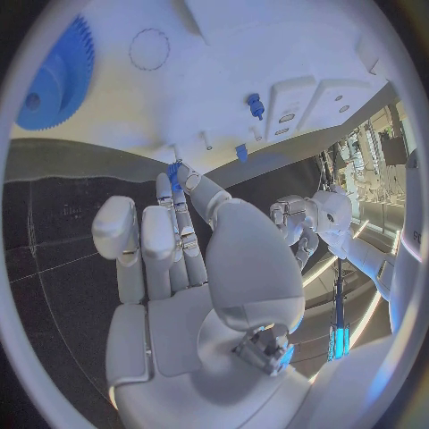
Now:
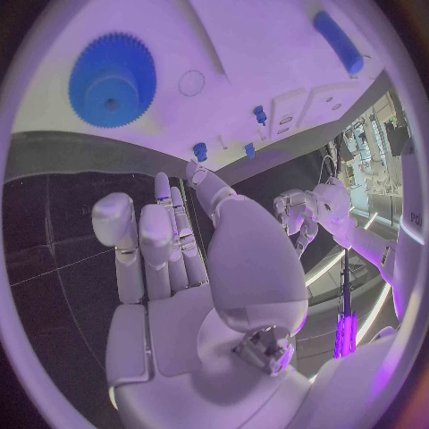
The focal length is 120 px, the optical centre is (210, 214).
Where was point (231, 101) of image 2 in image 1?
[215, 81]
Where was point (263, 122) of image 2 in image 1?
[259, 116]
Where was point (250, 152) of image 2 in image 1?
[242, 155]
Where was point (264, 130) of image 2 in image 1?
[261, 127]
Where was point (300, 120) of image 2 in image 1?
[303, 119]
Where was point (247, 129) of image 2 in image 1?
[238, 125]
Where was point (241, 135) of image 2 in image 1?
[231, 133]
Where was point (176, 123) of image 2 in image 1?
[139, 113]
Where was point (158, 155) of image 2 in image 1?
[126, 156]
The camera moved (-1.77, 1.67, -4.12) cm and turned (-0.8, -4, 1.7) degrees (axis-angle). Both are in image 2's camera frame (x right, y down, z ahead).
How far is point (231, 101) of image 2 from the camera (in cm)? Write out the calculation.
Match in image 1: (215, 81)
Lens distortion: too large to triangulate
Depth ≈ 11.5 cm
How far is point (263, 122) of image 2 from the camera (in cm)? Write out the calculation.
Match in image 1: (259, 116)
Lens distortion: too large to triangulate
Depth ≈ 13.9 cm
